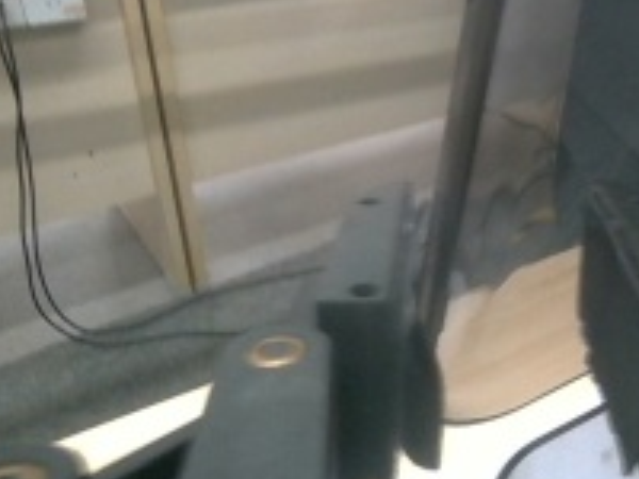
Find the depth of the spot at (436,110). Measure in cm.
157.6 cm from the camera.
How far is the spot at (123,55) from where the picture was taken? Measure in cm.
I'd estimate 120.9 cm.
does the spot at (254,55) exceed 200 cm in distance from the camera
no
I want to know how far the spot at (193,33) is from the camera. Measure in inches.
The camera is 49.4 in from the spot at (193,33).
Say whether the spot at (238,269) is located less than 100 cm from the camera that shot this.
no
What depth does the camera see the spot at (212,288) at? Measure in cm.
Looks like 150.2 cm.
